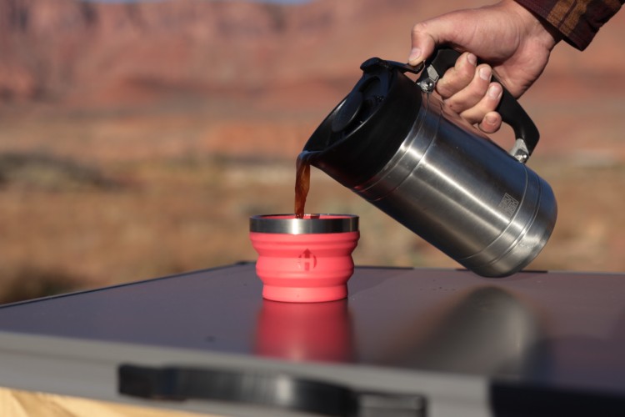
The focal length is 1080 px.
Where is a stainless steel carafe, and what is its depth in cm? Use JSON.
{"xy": [438, 167], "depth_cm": 95.3}
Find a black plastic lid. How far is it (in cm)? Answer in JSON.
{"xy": [367, 124], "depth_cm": 88.8}
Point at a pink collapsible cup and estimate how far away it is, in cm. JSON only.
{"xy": [304, 255], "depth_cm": 92.1}
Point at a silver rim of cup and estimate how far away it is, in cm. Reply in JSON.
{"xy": [303, 223], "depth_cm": 90.8}
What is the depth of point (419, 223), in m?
0.983
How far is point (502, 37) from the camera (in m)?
1.196
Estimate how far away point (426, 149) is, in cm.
94.1
